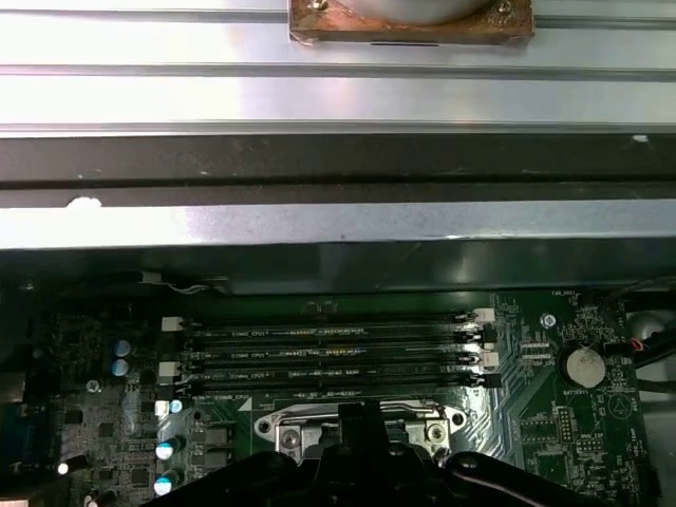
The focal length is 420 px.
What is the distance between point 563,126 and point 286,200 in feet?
0.84

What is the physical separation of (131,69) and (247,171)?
0.795ft

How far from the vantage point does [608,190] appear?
0.07 m

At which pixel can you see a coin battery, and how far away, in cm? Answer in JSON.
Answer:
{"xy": [583, 368], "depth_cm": 20.7}

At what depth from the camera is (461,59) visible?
268 mm

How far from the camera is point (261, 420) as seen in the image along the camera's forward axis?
7.87 inches

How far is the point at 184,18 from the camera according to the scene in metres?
0.26

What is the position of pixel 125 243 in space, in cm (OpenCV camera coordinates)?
(-3.3, -0.2, 6.6)

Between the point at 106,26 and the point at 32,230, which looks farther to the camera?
the point at 106,26

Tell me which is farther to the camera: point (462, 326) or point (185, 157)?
point (462, 326)

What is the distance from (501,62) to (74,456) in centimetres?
32.6

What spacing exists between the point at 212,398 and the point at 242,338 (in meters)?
0.03

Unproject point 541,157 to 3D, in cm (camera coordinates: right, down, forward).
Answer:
(3.5, -1.7, 7.0)

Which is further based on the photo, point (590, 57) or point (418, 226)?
point (590, 57)

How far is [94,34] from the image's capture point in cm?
26.0

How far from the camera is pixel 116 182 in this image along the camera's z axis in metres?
0.07

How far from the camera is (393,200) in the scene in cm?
6.9

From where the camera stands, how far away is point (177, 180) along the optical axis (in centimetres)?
6.7
